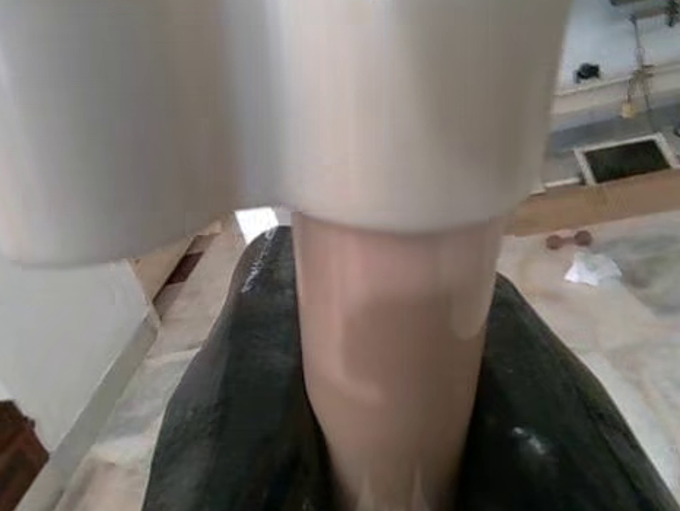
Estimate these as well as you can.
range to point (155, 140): 0.066 meters.
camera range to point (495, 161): 0.069 meters.
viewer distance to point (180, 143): 0.068 meters.
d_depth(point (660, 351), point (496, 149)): 0.993 meters.
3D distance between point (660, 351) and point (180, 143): 1.167 meters.
